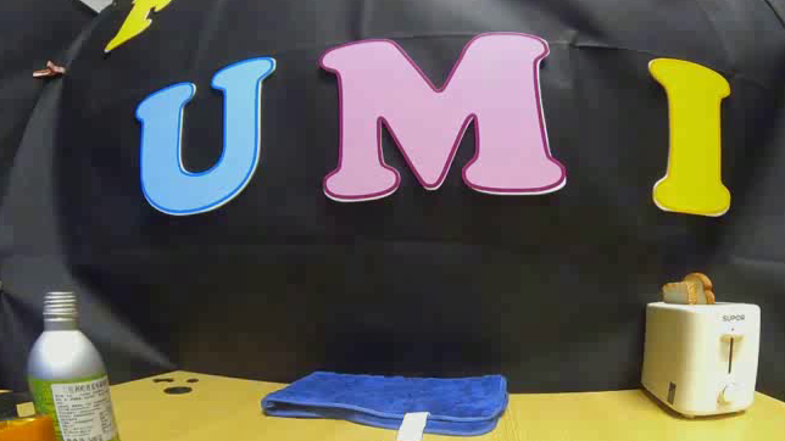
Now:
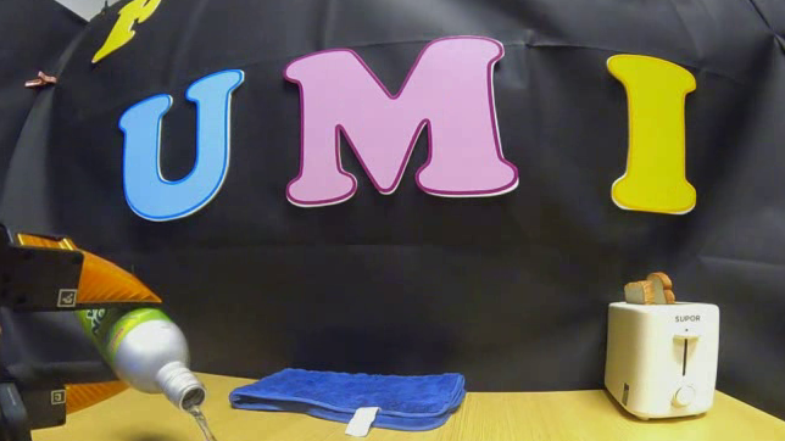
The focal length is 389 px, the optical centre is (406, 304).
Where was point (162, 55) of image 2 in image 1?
[183, 43]
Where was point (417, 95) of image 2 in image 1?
[462, 89]
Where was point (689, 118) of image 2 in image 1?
[724, 122]
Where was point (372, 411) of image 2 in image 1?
[422, 416]
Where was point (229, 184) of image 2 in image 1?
[259, 177]
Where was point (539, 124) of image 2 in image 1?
[584, 124]
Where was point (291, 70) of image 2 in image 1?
[328, 59]
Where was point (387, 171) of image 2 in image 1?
[432, 166]
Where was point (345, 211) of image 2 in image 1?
[385, 207]
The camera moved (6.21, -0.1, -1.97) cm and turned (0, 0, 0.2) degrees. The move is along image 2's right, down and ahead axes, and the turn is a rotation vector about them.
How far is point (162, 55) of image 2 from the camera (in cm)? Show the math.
In image 1: (183, 43)
Lens distortion: too large to triangulate
Depth by eye ≈ 54.7 cm
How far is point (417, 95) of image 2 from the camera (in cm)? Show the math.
In image 1: (462, 89)
Lens distortion: too large to triangulate
Depth by eye ≈ 50.0 cm
